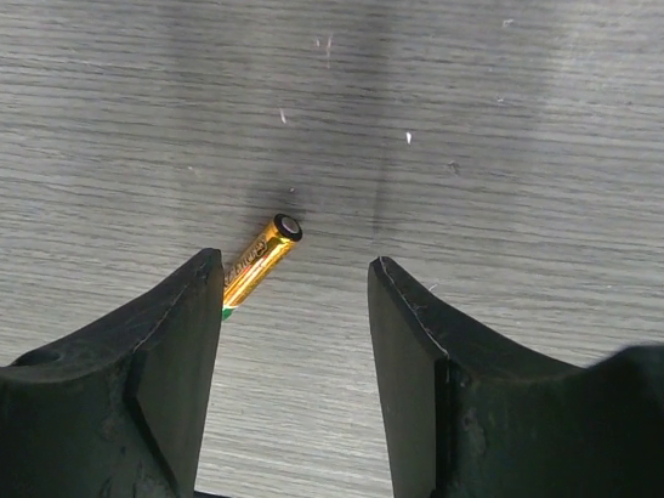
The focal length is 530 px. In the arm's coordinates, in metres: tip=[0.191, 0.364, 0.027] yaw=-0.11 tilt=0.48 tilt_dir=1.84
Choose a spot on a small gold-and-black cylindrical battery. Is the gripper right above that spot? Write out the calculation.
Small gold-and-black cylindrical battery: pixel (278, 237)
Where the gripper would land: (304, 243)
Offset right in the picture ≈ -0.006 m
Offset up in the picture ≈ 0.006 m
Picture right, in the arm's axes = (cos(yaw), sin(yaw)) = (cos(-0.11), sin(-0.11)) = (0.994, -0.110)
Picture up, in the arm's axes = (-sin(yaw), cos(yaw)) = (0.110, 0.994)
Move = offset right * picture right + offset up * picture up = -0.006 * (0.994, -0.110) + 0.006 * (0.110, 0.994) = (-0.005, 0.007) m
Goal = tip + move = (0.191, 0.364) + (-0.005, 0.007) = (0.186, 0.371) m
Distance to move = sqrt((-0.005)^2 + 0.007^2) = 0.009 m
Lined up (within 0.02 m)? 0.009 < 0.02, so yes
